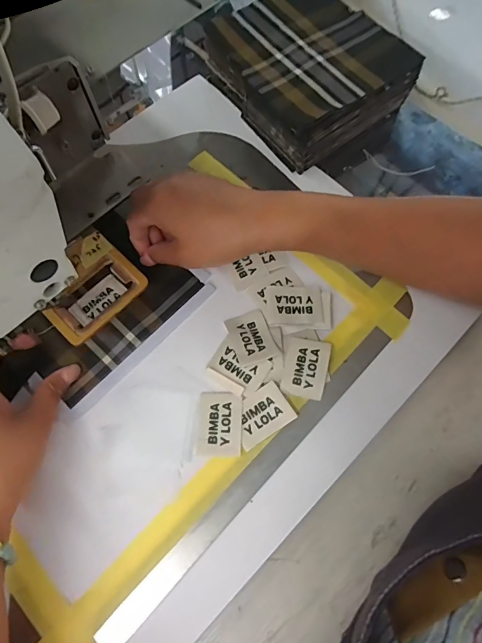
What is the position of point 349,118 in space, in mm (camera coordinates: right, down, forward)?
(103, -193, 364)

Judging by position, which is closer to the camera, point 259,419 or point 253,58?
point 259,419

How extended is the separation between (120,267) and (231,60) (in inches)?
9.14

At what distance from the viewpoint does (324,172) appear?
15.48 inches

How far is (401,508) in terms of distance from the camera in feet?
1.024

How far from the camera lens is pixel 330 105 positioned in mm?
350

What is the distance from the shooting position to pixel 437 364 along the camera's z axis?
33.4 centimetres

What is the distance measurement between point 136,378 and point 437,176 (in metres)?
0.356

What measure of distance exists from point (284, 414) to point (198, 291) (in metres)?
0.131

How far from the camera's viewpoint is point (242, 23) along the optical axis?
389 mm

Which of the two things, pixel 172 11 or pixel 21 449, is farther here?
pixel 172 11

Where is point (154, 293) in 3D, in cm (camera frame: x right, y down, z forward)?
(-7.9, -2.6, 35.6)

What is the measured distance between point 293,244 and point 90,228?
0.603 ft

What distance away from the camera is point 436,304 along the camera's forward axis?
346mm

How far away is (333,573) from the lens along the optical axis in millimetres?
295

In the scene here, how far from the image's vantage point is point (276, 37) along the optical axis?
1.243 ft

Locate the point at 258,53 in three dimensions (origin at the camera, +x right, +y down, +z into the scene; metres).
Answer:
(0.017, -0.265, 0.379)

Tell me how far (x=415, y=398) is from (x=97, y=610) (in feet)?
0.949

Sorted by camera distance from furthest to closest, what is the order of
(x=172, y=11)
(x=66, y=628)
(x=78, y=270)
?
(x=172, y=11) > (x=78, y=270) > (x=66, y=628)

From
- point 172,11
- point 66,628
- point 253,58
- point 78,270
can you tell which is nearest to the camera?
point 66,628

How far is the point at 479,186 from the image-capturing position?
38.9 cm

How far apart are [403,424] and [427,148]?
285mm
